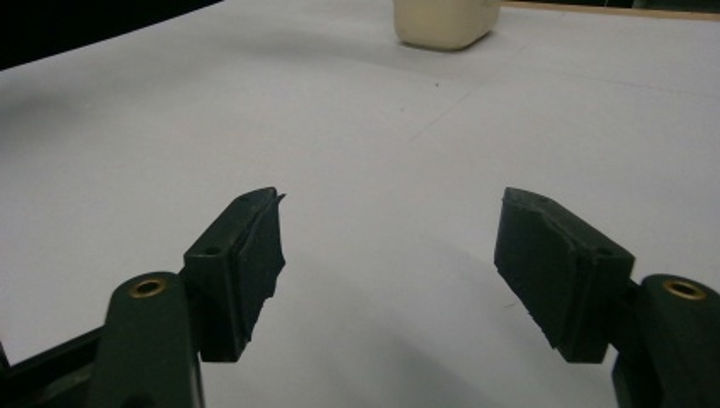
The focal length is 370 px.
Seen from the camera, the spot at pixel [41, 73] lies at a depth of 41.6 cm.
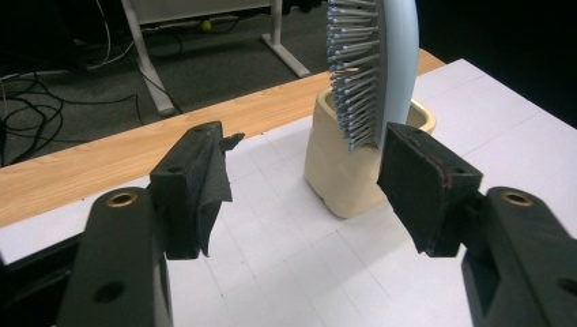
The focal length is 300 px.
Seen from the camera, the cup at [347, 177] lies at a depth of 24.7 cm.
